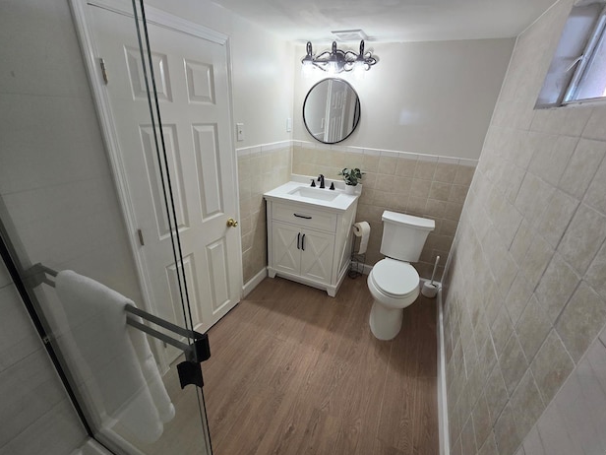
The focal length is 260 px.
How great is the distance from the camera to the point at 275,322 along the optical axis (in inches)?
79.1

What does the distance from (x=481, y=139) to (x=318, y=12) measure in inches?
57.1

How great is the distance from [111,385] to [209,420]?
62 cm

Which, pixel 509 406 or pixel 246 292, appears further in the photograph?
pixel 246 292

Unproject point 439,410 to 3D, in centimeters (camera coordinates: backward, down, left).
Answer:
(-142, 101, -75)

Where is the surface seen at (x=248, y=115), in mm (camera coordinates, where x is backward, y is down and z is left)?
(-1820, -781, 381)

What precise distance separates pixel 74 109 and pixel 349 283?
7.40ft

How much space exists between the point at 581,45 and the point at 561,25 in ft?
0.43

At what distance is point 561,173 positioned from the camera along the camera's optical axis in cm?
84

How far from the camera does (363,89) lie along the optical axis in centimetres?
215

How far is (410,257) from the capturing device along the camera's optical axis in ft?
7.18

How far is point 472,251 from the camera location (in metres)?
1.53

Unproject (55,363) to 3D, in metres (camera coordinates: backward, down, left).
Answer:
(-0.91, 0.48, 0.86)

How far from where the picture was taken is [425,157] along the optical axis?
2.11 metres

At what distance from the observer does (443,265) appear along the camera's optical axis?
2.34 metres

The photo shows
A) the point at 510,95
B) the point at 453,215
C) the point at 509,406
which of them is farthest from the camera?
the point at 453,215

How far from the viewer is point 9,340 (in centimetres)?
78

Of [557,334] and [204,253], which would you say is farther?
[204,253]

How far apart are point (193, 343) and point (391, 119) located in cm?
213

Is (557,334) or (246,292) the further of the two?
(246,292)

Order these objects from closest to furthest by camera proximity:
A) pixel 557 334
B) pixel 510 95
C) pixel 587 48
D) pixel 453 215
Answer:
1. pixel 557 334
2. pixel 587 48
3. pixel 510 95
4. pixel 453 215

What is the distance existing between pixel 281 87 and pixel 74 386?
2.22 meters

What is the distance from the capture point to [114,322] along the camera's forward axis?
0.79m
